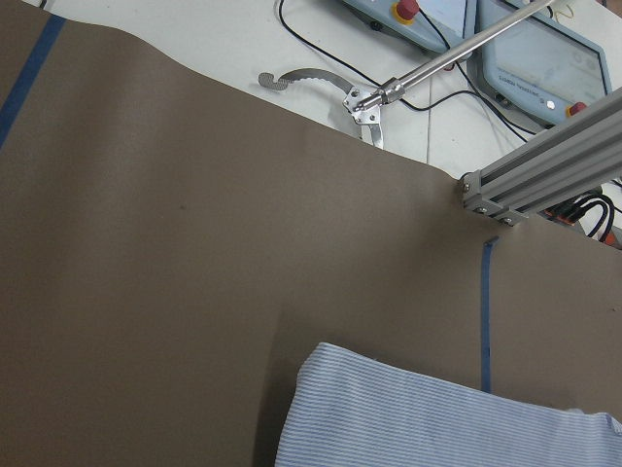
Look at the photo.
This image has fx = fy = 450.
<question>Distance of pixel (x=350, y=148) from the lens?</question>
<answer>Maybe 400 mm.</answer>
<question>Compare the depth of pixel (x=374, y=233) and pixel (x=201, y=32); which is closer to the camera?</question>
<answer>Pixel (x=374, y=233).</answer>
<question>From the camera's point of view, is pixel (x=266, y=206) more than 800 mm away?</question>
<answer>no</answer>
